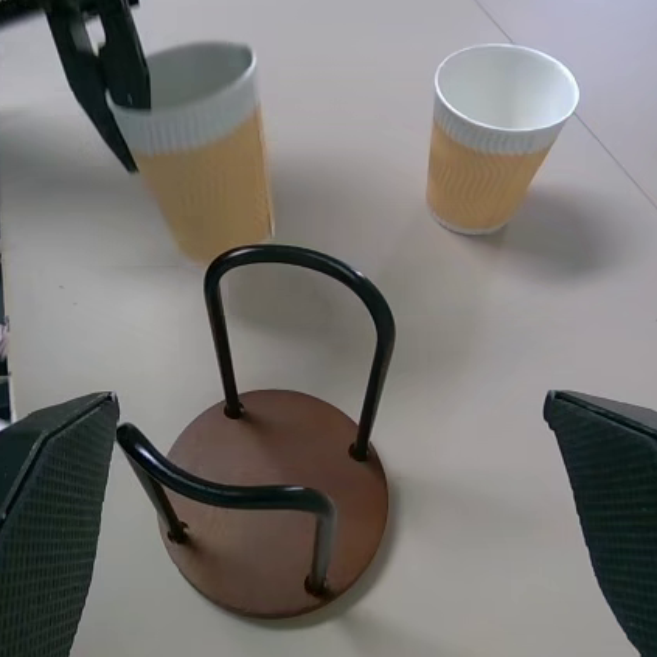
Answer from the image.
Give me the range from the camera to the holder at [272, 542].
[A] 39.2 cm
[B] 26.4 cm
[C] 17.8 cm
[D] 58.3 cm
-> B
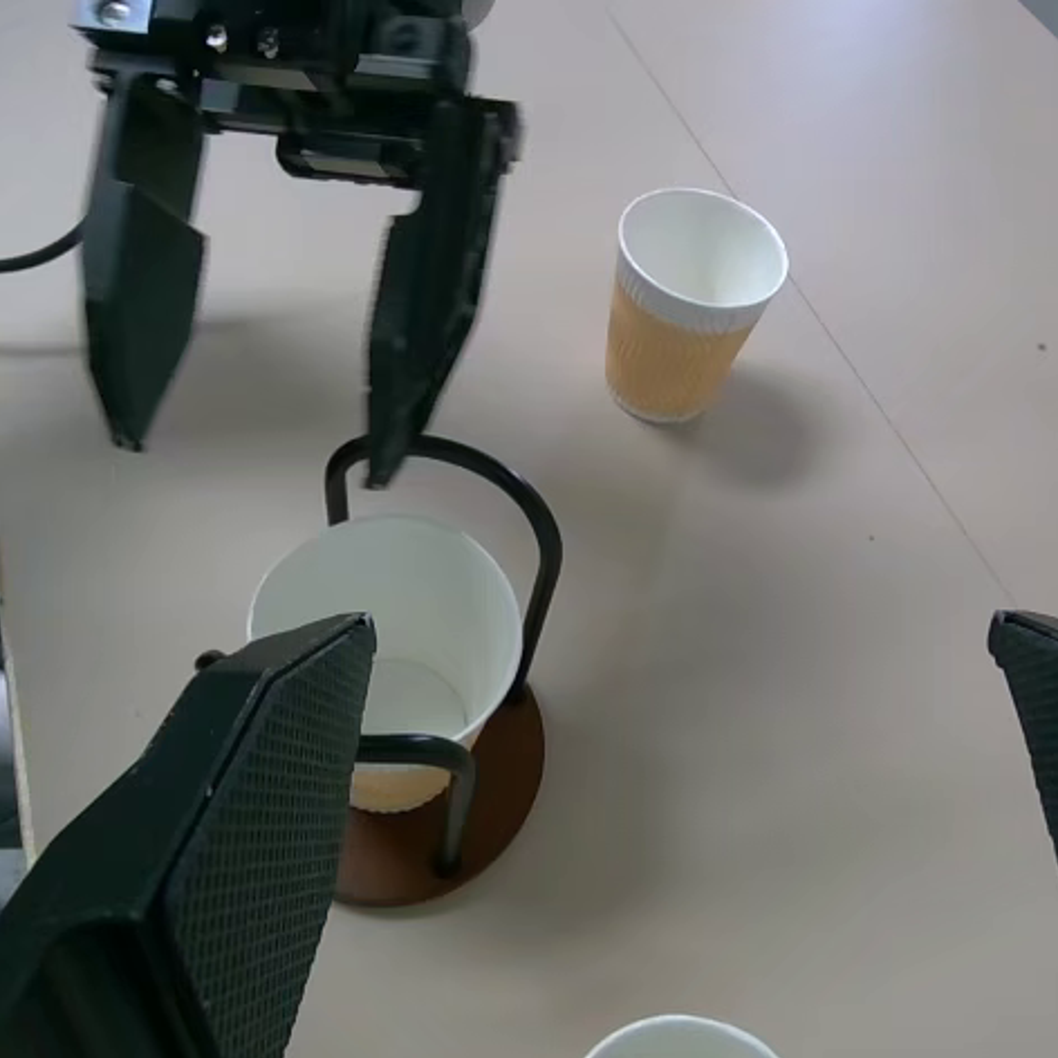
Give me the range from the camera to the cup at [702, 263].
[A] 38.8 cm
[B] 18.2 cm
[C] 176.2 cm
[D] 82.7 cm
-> A
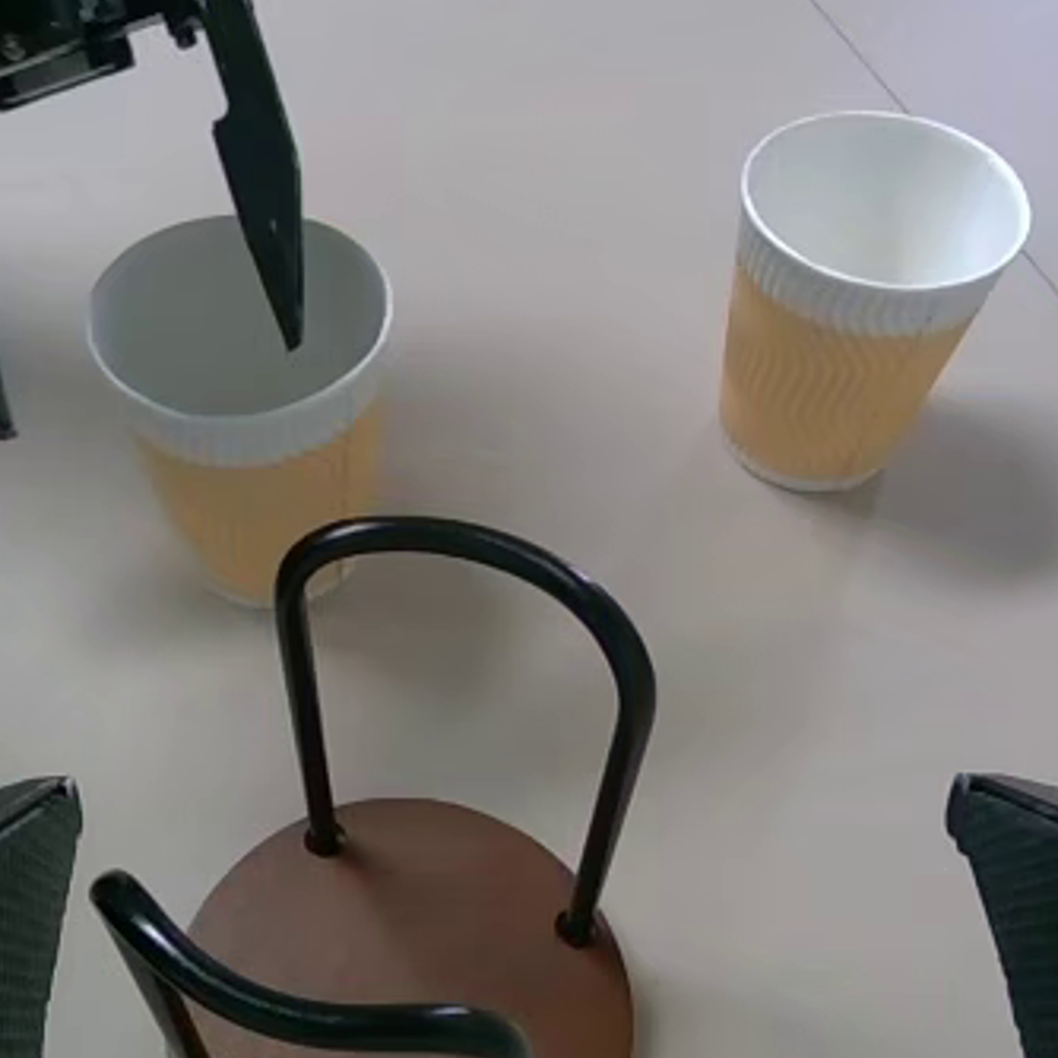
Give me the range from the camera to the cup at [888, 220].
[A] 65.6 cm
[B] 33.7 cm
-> B
